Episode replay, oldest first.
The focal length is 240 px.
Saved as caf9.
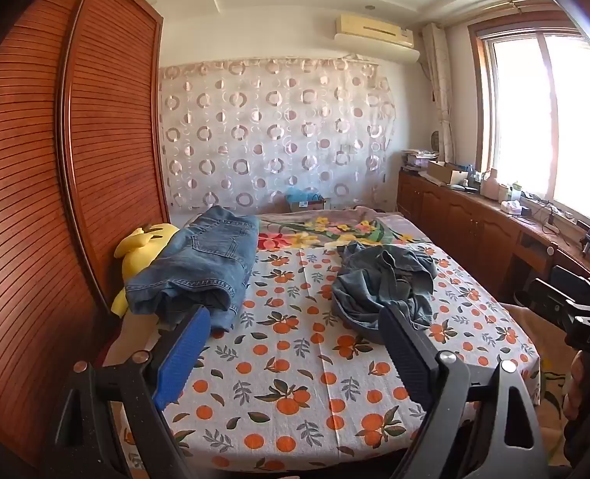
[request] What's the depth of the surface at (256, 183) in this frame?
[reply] about 2.20 meters
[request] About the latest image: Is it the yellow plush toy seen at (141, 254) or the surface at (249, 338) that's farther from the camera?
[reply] the yellow plush toy seen at (141, 254)
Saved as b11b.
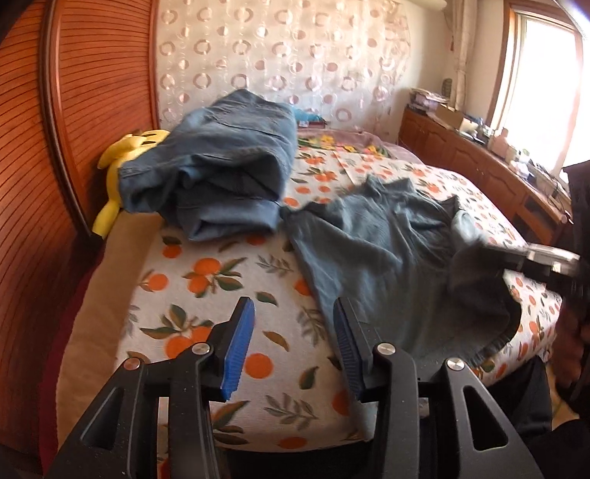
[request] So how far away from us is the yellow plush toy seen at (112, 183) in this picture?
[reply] about 0.52 meters
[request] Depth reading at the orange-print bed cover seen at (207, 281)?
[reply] about 0.21 meters
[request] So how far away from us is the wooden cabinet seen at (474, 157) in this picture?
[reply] about 1.31 meters
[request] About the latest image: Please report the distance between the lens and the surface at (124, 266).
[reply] about 0.46 meters
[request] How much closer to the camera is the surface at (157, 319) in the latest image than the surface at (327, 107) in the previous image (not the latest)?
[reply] 1.81 meters
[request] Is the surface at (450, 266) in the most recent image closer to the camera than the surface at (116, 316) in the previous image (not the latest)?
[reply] yes
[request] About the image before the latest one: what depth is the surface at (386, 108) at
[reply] about 2.01 meters
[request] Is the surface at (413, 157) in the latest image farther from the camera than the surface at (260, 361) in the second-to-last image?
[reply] yes
